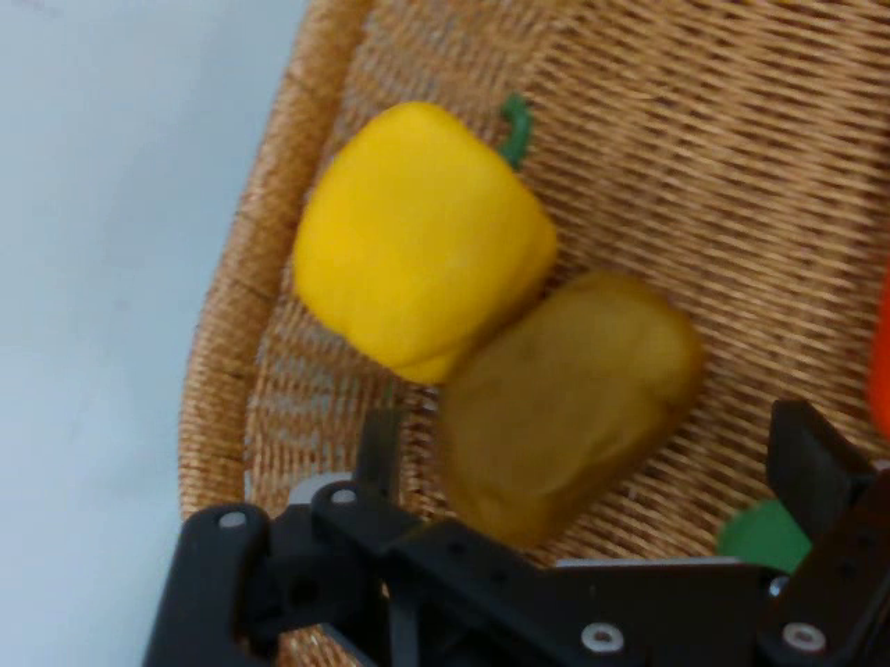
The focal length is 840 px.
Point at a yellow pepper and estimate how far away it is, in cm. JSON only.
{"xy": [424, 249], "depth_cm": 23.3}
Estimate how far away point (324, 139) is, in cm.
27.2
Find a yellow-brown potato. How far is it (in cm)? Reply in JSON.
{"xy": [586, 385], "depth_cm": 23.6}
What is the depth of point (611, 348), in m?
0.236
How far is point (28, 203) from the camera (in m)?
0.395
